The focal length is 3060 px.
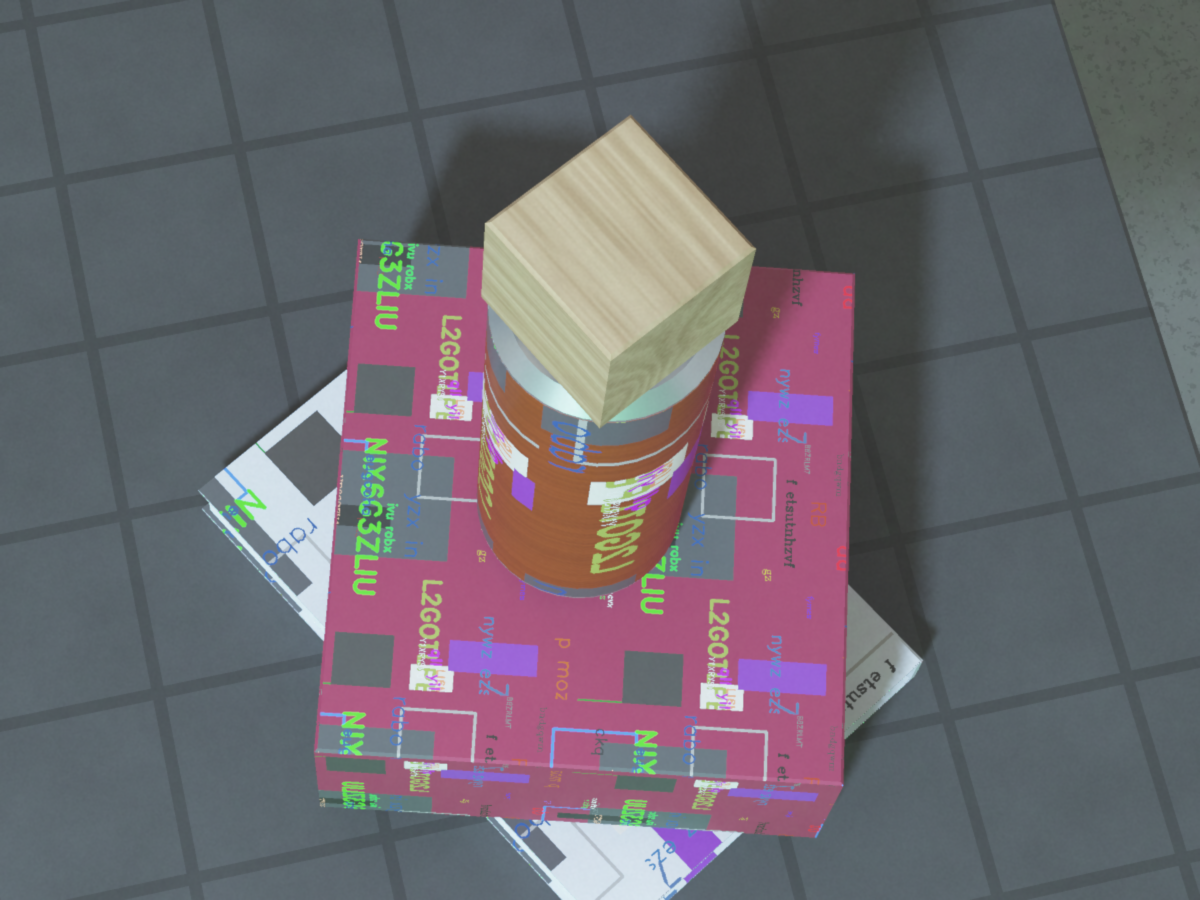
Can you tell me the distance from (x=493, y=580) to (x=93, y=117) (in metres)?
0.22

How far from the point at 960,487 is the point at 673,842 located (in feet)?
0.46

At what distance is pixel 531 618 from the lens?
0.79 metres

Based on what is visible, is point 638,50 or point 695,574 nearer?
point 695,574

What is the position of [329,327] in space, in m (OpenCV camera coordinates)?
(-0.079, -0.036, 0.894)

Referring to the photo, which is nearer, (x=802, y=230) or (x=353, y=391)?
(x=353, y=391)

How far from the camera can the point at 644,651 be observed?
2.581 feet

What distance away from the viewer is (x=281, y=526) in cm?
85.4

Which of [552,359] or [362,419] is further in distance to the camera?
[362,419]

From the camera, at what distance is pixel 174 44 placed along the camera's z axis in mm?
923

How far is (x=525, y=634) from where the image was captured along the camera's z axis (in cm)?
78.7

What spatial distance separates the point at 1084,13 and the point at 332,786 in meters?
1.33

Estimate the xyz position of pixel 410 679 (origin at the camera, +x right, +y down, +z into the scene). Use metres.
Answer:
(-0.048, 0.059, 0.781)

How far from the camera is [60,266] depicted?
0.90m

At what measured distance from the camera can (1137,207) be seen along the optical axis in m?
1.97

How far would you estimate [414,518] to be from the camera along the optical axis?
79.6 centimetres

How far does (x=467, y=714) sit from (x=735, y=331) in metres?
0.13
